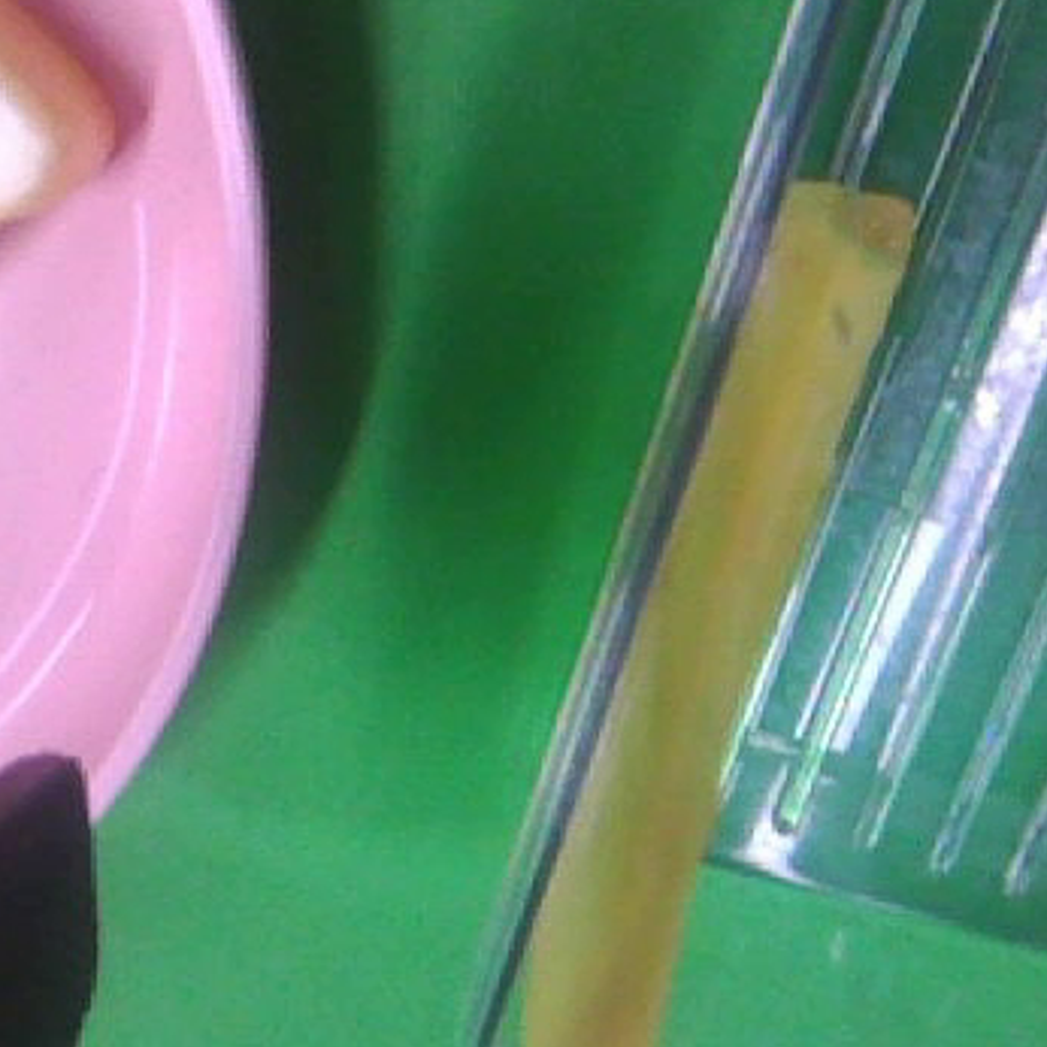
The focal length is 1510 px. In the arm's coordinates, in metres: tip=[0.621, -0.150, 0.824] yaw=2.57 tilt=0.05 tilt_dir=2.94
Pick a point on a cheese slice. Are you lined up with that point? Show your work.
Cheese slice: pixel (694, 724)
Spot straight below the gripper: (602, 879)
Error right in the picture ≈ 0.007 m
Error up in the picture ≈ 0.015 m
Picture right, in the arm's axes = (cos(yaw), sin(yaw)) = (cos(2.57), sin(2.57)) = (-0.841, 0.541)
Picture up, in the arm's axes = (-sin(yaw), cos(yaw)) = (-0.541, -0.841)
Move = error right · picture right + error up · picture up = 0.007 · (-0.841, 0.541) + 0.015 · (-0.541, -0.841) = (-0.014, -0.009) m
New position = tip + move = (0.621, -0.150) + (-0.014, -0.009) = (0.607, -0.159) m
Distance to move = √((-0.014)² + (-0.009)²) = 0.017 m
Lined up (within 0.02 m)? 0.017 < 0.02, so yes
